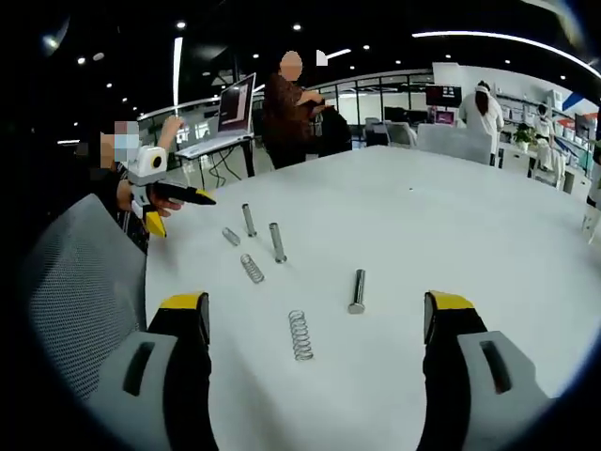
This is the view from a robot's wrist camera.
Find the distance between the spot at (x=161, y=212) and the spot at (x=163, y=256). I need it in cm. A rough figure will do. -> Roughly 9 centimetres.
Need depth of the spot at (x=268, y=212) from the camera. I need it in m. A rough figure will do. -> Approximately 0.47 metres.
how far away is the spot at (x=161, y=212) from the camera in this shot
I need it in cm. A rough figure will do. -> Around 32 centimetres.
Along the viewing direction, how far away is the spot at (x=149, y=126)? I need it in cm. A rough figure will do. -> Estimated at 349 centimetres.
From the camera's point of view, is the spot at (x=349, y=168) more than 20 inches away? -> Yep.
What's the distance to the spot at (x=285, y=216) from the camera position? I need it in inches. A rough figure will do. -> It's roughly 17 inches from the lens.
